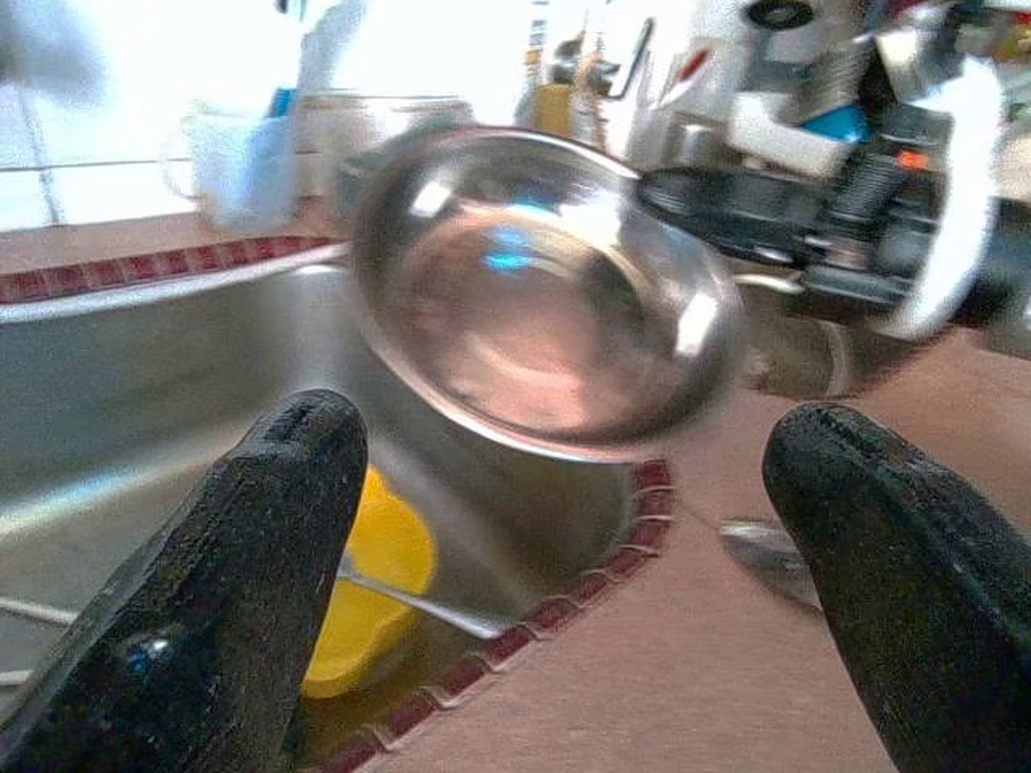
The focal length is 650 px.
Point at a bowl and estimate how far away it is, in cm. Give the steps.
Position in the image: (564, 322)
Opposite edges: (399, 157), (672, 429)
Size in pixels = sqrt((672 - 399)^2 + (429 - 157)^2) = 385 px
Real size: about 14.2 cm
Distance = focal length * real size / size in pixels = 650 * 14.2 / 385 = 24.0 cm
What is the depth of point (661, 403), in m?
0.238
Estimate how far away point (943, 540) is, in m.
0.067
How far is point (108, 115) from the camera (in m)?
0.404
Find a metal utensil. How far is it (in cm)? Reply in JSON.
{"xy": [477, 624], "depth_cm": 33.2}
